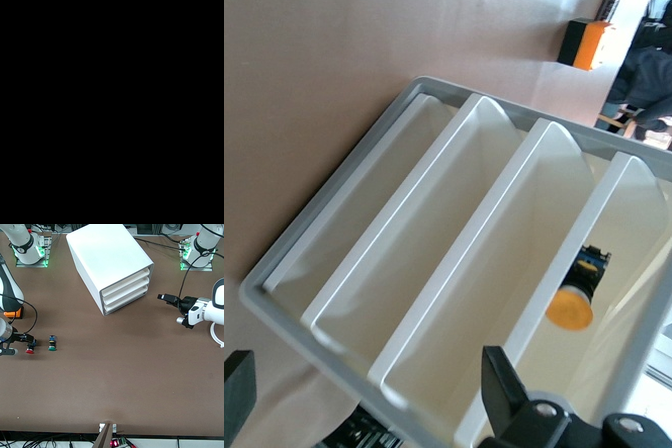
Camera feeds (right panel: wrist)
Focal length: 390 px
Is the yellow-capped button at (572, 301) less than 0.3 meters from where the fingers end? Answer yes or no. Yes.
